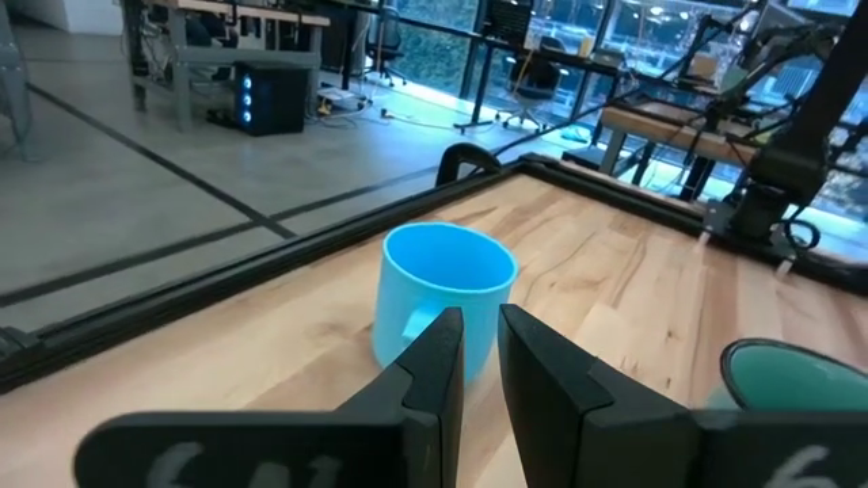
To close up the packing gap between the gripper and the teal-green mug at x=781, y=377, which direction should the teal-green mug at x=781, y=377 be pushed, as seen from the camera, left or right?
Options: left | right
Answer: left
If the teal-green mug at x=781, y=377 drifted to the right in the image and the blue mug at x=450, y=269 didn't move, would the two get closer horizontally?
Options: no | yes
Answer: no
